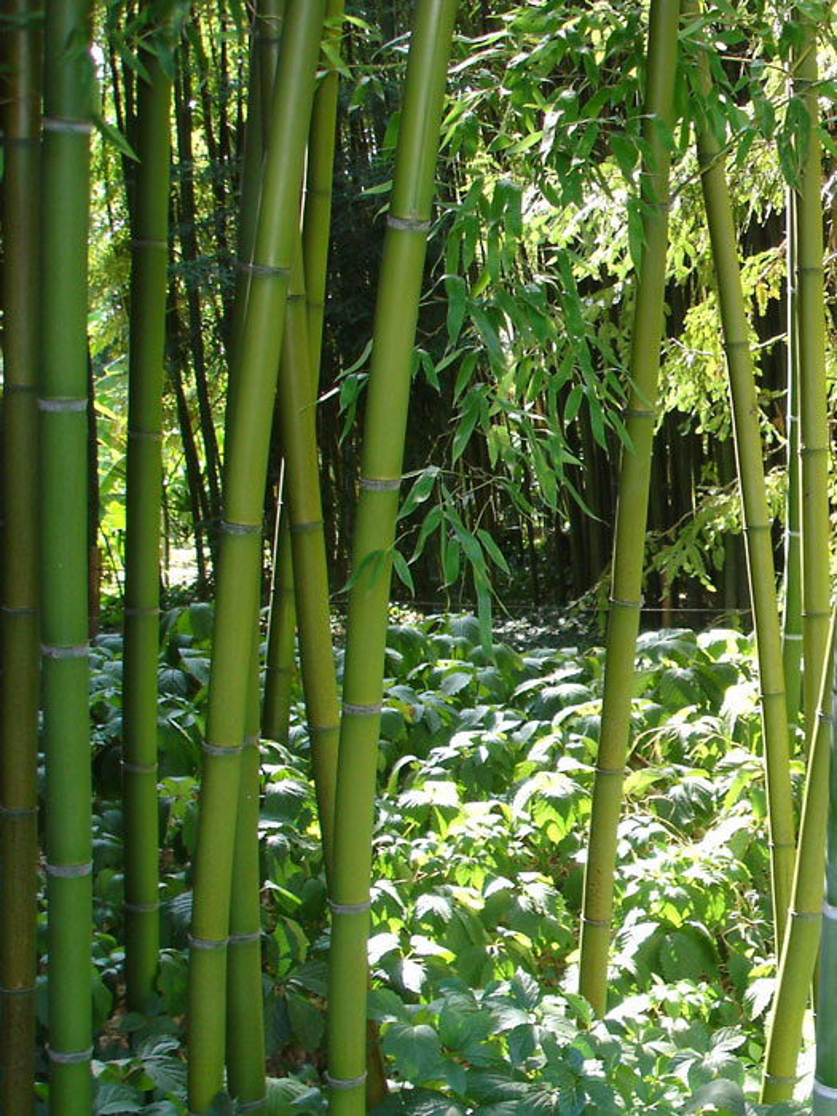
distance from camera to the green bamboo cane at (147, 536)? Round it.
3.2 m.
